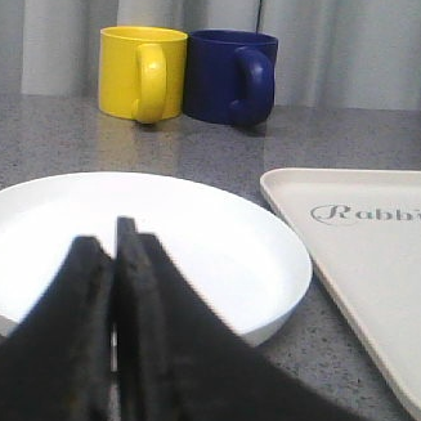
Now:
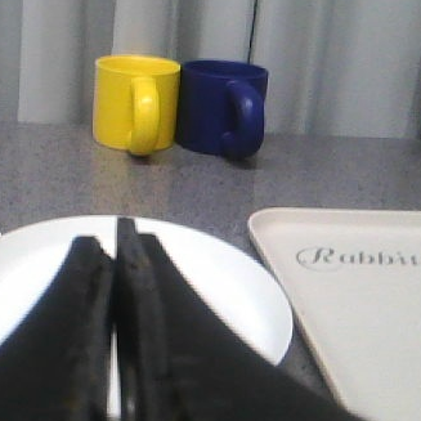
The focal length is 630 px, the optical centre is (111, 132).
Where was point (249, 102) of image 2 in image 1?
[259, 68]
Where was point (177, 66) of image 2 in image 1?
[184, 35]
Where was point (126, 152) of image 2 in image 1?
[133, 121]
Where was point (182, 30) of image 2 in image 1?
[188, 1]
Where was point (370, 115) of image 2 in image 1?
[381, 88]
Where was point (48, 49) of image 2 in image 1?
[52, 20]
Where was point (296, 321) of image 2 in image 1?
[315, 268]
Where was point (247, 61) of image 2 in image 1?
[256, 30]
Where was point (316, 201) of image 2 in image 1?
[328, 165]
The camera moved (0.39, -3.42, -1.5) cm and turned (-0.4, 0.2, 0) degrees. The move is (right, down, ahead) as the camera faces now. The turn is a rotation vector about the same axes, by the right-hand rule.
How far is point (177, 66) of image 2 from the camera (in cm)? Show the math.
In image 1: (184, 35)
Lens distortion: small
Without the rotation = (184, 35) rotated by (0.4, -0.2, 0) degrees = (182, 31)
Shift in y = 31 - 66 = -35 px
Pixels from centre = 31 - 132 = -101 px
Depth = (focal length * move down - pixels from centre * move ahead) / shift = (630 * (-3.42) - (-101) * (-1.5)) / (-35) = (-2154.6 - 151.5) / (-35) = -2306.1 / (-35) = 65.9 cm
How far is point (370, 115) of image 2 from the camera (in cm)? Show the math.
In image 1: (381, 88)
Lens distortion: small
Without the rotation = (381, 88) rotated by (0.4, -0.2, 0) degrees = (379, 84)
Shift in y = 84 - 115 = -31 px
Pixels from centre = 84 - 132 = -48 px
Depth = (focal length * move down - pixels from centre * move ahead) / shift = (630 * (-3.42) - (-48) * (-1.5)) / (-31) = (-2154.6 - 72) / (-31) = -2226.6 / (-31) = 71.8 cm
